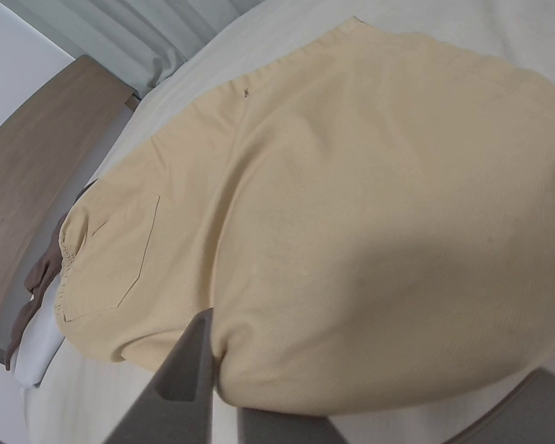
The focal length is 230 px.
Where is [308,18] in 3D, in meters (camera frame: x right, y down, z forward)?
(0.068, -0.317, 0.289)

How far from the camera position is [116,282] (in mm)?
159

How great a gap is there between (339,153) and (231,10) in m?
1.12

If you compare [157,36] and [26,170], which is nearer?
[26,170]

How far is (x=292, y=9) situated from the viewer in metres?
0.38

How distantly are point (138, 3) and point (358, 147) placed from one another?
1.27m

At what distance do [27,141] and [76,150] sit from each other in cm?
23.0

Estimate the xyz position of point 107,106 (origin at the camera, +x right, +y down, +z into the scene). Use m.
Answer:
(-0.871, -0.599, 0.884)

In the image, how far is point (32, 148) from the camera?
0.56 metres

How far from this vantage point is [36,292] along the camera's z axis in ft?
1.06

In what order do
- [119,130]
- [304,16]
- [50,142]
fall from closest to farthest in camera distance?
[304,16], [50,142], [119,130]

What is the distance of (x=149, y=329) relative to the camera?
4.46 inches

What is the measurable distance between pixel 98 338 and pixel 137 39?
51.63 inches

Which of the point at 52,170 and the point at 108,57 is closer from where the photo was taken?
the point at 52,170

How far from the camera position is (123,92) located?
3.181ft

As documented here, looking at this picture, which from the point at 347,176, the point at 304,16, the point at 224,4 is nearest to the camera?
the point at 347,176

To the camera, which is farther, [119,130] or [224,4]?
[119,130]

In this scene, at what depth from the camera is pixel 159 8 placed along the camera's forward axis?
686 millimetres

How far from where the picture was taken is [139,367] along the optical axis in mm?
143

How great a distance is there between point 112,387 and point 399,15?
0.44 meters

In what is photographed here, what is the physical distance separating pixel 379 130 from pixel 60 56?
5.252ft

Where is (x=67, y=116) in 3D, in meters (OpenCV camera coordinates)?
(-0.950, -0.474, 0.697)

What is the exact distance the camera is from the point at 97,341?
4.99 inches
